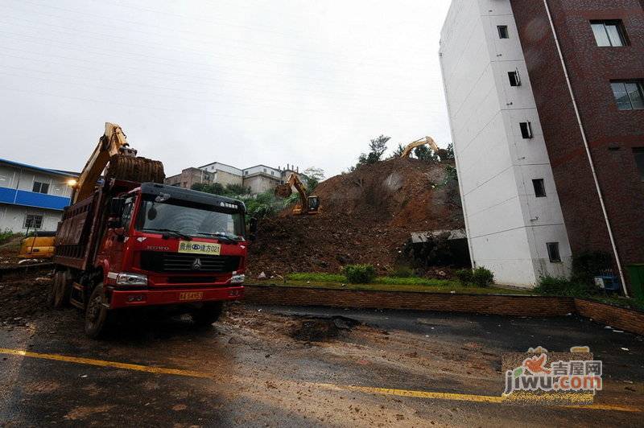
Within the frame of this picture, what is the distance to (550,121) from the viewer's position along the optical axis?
12898 millimetres

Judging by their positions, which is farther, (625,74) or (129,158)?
(625,74)

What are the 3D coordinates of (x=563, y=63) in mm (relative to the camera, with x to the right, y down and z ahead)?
(10752, -6709, 11992)

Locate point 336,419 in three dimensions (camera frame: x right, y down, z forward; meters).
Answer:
(0.16, 2.19, 2.87)

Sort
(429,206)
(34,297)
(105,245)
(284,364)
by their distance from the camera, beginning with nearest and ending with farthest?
(284,364), (105,245), (34,297), (429,206)

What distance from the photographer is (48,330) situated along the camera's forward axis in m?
5.88

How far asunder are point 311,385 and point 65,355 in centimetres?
420

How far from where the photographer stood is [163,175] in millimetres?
7090

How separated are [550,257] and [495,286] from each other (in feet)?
8.35

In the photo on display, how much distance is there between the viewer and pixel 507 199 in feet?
43.8

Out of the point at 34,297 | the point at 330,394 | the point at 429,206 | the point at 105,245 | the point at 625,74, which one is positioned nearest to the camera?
the point at 330,394

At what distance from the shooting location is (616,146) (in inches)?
414

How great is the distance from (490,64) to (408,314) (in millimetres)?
14286

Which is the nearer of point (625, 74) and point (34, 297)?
point (34, 297)

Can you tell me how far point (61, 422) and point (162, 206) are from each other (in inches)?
133

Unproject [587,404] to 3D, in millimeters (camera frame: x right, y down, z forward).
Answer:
(3270, 2347, 3326)

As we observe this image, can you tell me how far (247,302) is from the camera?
979cm

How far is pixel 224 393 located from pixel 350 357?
7.39 feet

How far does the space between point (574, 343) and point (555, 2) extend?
15.2 meters

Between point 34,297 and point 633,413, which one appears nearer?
point 633,413

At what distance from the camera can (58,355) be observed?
179 inches

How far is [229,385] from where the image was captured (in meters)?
3.62

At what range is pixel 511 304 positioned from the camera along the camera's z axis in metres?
8.74
